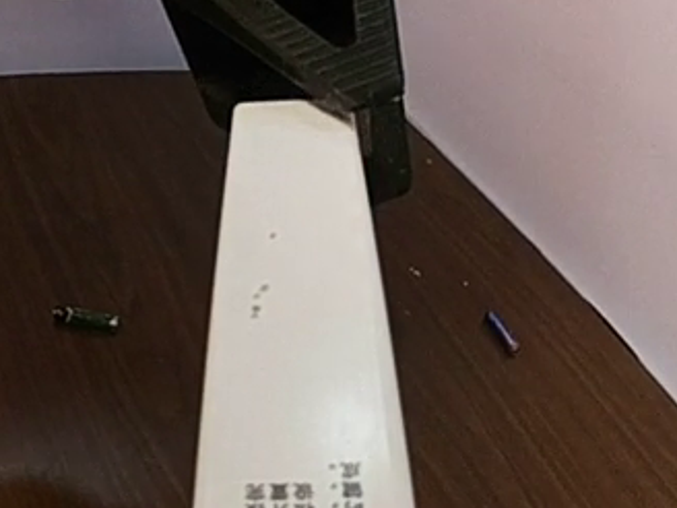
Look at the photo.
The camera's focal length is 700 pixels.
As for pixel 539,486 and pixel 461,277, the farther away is pixel 461,277.
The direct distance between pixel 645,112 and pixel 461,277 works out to 23.8 centimetres.
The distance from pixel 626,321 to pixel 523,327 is 13.0 centimetres.
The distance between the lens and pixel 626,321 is 64.3 centimetres.
